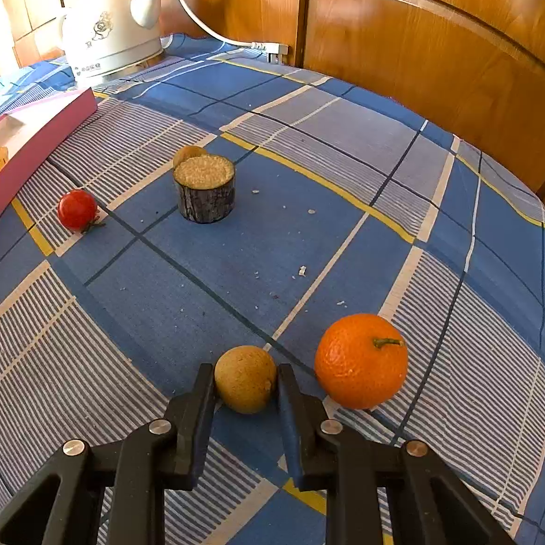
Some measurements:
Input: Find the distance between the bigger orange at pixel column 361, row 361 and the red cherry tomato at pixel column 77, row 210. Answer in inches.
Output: 6.5 inches.
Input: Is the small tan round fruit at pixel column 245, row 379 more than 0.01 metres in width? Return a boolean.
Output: True
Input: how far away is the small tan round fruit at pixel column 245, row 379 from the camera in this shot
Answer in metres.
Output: 0.099 metres.
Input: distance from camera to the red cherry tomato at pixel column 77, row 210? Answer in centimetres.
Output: 14.3 centimetres.
